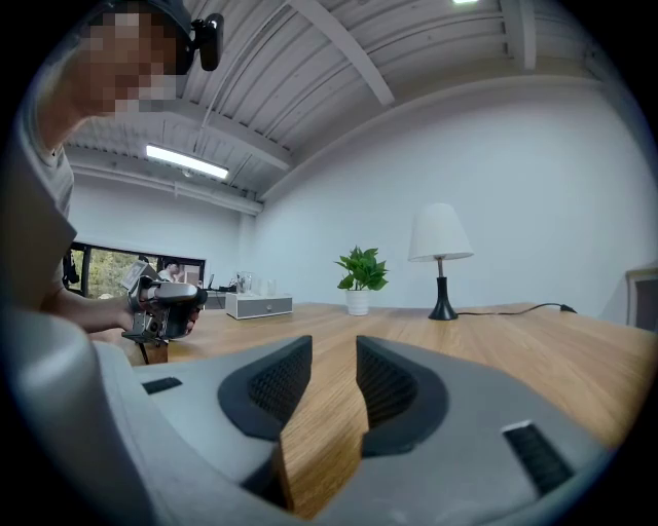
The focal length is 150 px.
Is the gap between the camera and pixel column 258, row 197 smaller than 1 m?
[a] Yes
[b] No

b

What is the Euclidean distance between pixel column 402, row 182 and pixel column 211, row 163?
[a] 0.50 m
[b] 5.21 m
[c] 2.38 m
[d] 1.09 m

c

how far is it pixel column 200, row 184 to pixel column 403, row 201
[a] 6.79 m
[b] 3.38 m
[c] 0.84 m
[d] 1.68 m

b

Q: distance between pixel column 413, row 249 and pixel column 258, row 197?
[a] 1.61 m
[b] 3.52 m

b

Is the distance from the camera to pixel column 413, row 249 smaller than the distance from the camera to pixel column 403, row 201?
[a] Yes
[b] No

a

